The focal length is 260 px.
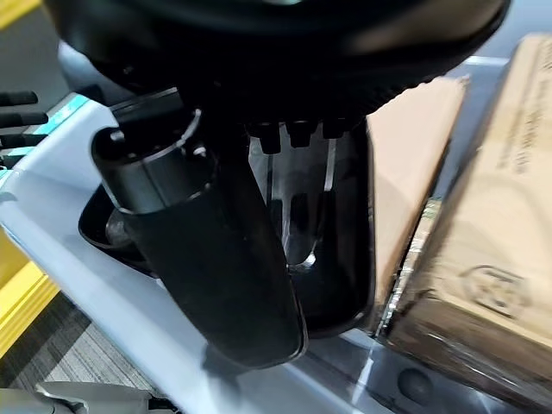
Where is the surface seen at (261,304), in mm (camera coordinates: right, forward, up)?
(-4, 74, -26)

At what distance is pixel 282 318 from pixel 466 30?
7.8 centimetres

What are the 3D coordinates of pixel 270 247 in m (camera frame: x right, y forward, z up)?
(-0.001, 0.071, -0.009)

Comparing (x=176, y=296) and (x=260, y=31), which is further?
(x=176, y=296)

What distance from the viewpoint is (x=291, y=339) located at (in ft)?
0.271

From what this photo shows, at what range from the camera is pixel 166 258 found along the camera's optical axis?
0.064 m

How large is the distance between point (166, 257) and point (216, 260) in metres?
0.012

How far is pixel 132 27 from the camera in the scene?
1.79 inches

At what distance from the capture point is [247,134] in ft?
0.224

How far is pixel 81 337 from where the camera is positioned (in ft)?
2.454

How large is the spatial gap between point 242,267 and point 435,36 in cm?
6.3

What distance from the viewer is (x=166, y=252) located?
0.206ft

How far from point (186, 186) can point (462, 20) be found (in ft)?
0.194

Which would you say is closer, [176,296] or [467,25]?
[467,25]

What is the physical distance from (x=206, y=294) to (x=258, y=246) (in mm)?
19

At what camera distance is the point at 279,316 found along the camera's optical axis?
0.254 feet

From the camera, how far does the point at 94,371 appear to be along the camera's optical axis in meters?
0.695

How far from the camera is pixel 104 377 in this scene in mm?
684

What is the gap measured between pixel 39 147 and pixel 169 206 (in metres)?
0.305

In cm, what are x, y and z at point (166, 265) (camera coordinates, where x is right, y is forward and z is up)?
(-2.7, 6.5, -1.3)
